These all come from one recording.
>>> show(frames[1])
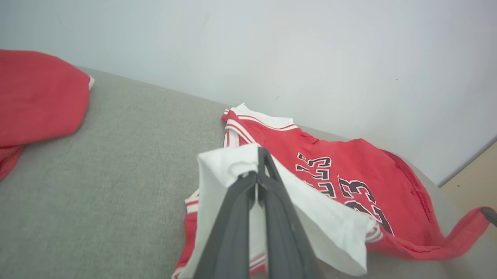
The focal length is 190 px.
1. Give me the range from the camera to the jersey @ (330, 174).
0.302 metres
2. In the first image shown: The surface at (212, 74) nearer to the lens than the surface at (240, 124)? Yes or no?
no
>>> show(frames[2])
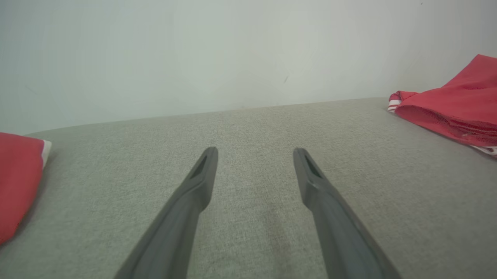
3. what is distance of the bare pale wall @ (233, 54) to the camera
0.441 metres
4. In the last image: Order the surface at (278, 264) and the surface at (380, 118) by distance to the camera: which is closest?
the surface at (278, 264)
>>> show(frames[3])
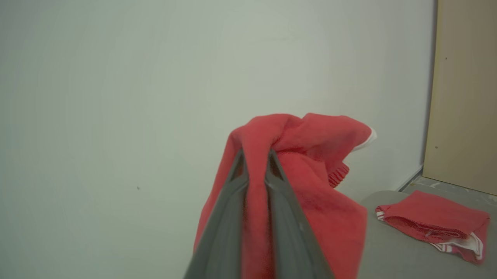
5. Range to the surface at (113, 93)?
0.331 metres
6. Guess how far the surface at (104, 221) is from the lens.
0.345 metres
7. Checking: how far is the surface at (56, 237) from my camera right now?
0.305 metres
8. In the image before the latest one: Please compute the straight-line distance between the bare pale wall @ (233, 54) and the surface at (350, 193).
0.402 metres
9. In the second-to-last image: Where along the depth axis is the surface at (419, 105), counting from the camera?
0.259 metres
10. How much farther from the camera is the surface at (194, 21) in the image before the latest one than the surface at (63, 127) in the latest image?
0.089 metres
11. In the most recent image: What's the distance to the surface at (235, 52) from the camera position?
0.445 metres
